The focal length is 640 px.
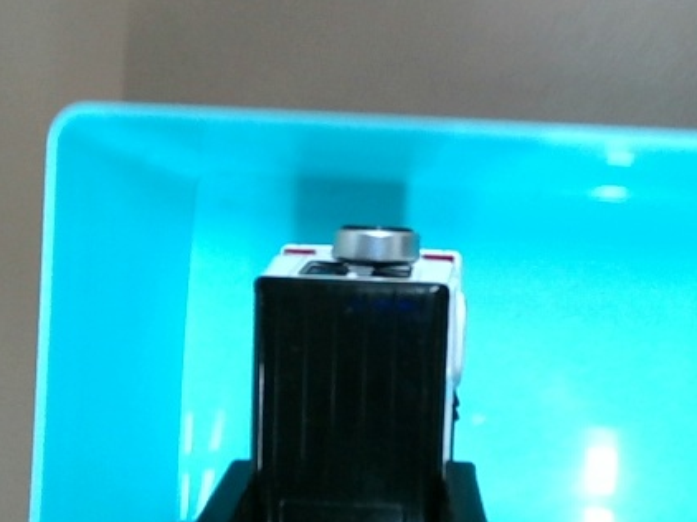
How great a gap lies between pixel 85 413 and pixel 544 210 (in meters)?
0.22

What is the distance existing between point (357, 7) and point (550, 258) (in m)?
0.15

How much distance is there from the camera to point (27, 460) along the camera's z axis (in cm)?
35.5

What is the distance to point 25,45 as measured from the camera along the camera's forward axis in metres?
0.35

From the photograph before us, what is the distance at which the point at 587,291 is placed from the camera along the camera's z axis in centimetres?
29.5

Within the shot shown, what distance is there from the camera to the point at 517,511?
304 millimetres

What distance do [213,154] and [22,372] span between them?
17.0cm

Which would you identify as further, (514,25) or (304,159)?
(514,25)

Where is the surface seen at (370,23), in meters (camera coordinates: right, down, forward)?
(0.011, -0.116, 0.314)

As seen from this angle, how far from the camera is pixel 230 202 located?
32.8 centimetres

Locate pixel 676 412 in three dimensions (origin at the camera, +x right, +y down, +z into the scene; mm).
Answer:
(154, 71, 288)

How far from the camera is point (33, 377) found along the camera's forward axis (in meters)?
0.35

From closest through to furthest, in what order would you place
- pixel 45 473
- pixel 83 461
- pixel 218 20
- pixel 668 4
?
pixel 45 473
pixel 83 461
pixel 668 4
pixel 218 20

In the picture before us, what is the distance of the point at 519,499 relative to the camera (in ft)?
1.00

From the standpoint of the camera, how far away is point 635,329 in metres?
0.29

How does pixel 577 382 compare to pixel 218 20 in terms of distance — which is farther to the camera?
pixel 218 20

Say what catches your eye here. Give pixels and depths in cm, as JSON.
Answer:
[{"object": "jeep", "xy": [357, 436], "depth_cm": 13.4}]

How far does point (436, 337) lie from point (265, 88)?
0.748 feet
